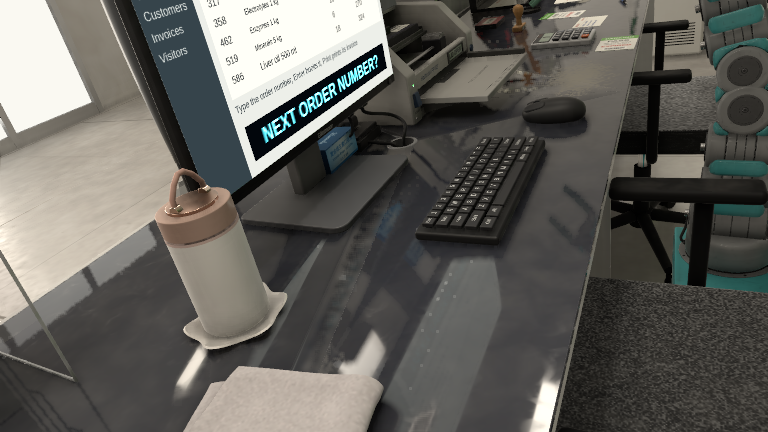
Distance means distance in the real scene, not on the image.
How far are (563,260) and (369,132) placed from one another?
21.04 inches

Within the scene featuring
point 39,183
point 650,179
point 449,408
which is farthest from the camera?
point 39,183

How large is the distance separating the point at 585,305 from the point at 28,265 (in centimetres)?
271.4

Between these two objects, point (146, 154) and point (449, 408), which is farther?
point (146, 154)

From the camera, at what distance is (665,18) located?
346.4 cm

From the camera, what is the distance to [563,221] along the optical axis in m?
0.670

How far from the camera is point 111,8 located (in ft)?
1.714

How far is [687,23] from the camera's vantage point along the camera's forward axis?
67.09 inches

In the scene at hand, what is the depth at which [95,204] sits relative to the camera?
322.3 centimetres

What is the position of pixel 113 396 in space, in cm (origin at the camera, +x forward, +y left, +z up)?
(54.6, 27.2, -18.1)

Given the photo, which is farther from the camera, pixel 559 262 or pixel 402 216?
pixel 402 216

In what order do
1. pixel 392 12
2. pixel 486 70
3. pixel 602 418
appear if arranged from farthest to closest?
1. pixel 392 12
2. pixel 486 70
3. pixel 602 418

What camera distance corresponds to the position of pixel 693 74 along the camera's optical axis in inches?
126.37

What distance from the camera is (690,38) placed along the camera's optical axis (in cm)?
346.2

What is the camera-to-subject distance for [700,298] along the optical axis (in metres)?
0.871

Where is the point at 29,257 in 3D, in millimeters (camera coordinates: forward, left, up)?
(2737, 1785, -209)

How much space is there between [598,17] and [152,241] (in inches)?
54.97

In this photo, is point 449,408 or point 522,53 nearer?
point 449,408

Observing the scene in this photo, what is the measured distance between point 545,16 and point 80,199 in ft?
9.595

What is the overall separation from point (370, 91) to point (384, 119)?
16.0 cm

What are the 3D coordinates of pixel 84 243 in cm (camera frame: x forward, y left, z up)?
(275.9, 152.0, -14.0)

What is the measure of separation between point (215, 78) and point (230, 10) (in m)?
0.085

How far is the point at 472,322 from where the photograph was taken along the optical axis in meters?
0.540
